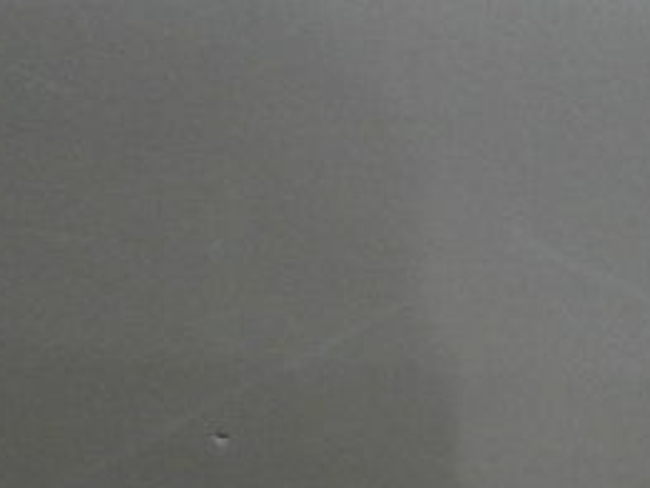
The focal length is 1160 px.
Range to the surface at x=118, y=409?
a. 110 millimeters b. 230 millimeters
b.
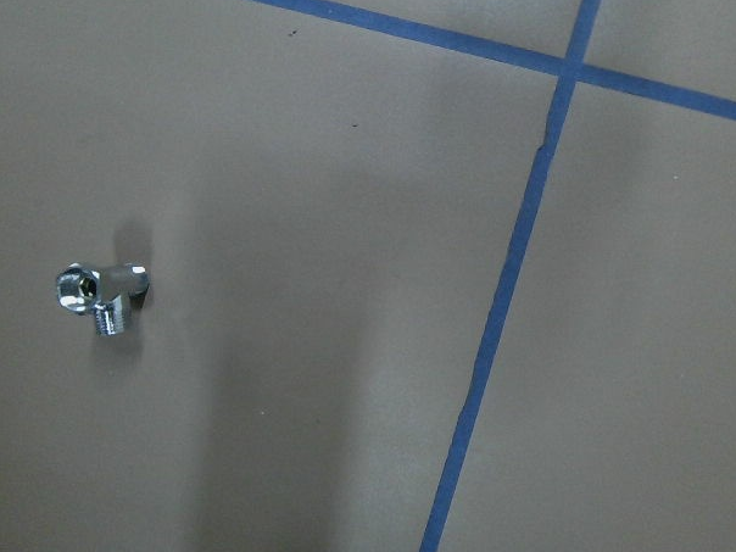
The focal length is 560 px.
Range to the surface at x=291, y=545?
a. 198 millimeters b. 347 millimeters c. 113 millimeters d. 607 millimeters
b.
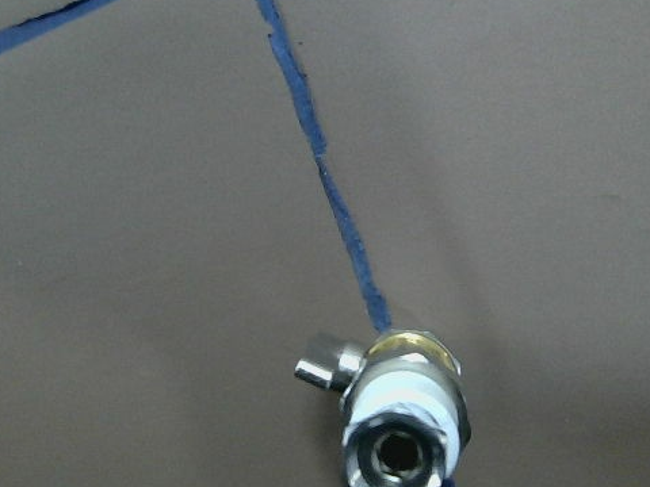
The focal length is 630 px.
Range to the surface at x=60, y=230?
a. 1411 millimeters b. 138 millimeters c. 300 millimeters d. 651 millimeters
c.
